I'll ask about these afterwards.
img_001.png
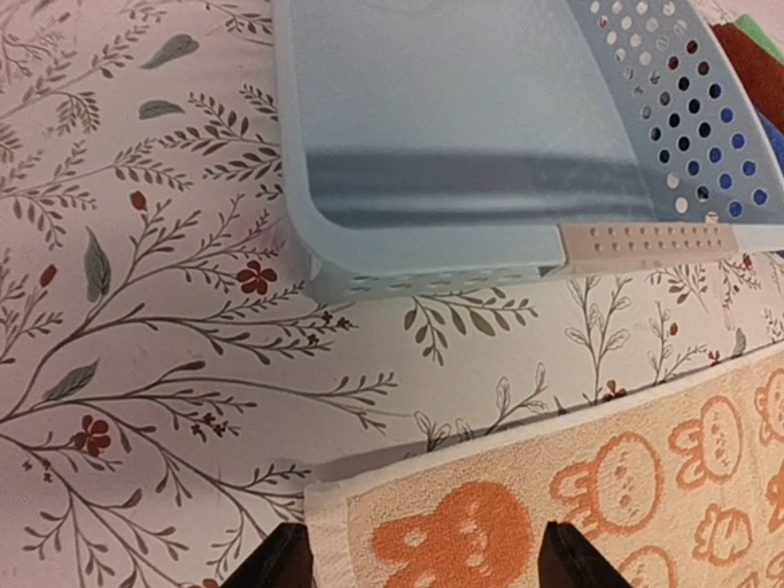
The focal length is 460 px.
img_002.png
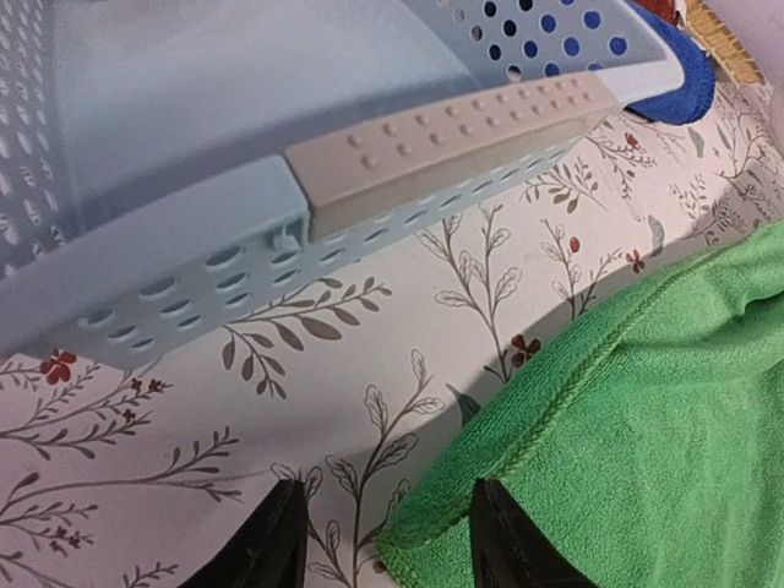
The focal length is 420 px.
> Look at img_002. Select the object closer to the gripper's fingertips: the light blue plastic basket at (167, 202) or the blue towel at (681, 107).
the light blue plastic basket
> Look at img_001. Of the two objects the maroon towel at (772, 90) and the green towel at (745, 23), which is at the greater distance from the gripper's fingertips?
the green towel
